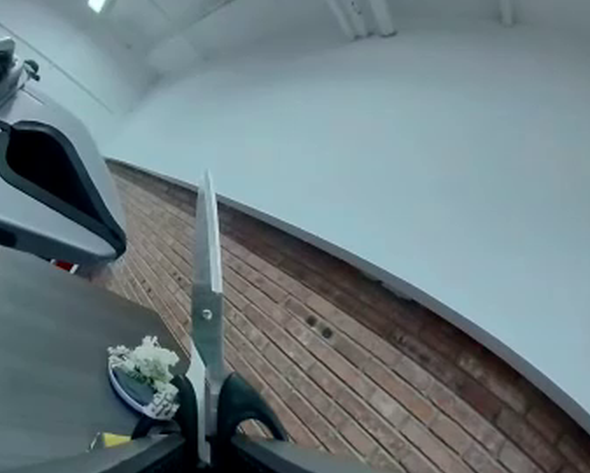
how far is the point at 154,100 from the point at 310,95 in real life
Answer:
They're about 2.84 meters apart.
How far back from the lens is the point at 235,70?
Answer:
The depth is 2.23 meters.
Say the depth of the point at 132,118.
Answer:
About 3.41 meters.
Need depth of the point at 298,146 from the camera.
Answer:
1.22 meters.
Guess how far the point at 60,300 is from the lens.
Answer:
Somewhere near 0.58 meters.
